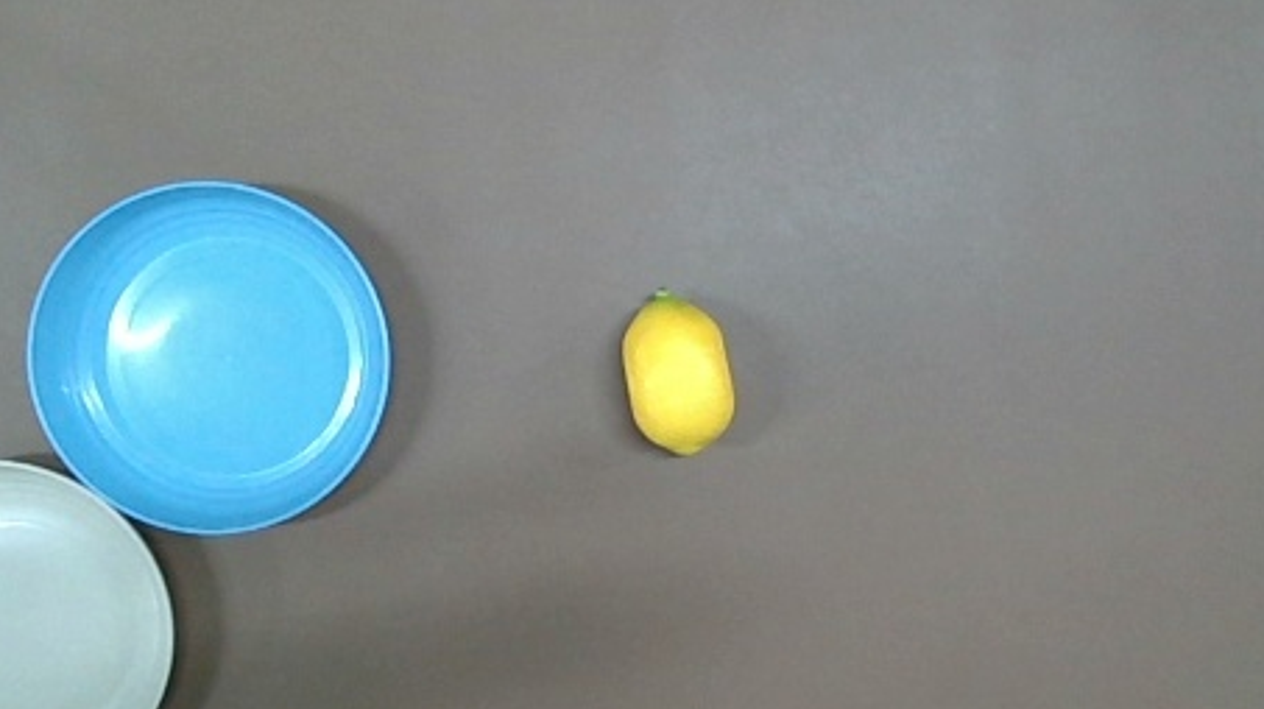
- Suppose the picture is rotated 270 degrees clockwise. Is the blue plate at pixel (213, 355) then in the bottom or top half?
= bottom
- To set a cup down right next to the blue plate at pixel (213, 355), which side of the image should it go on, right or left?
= left
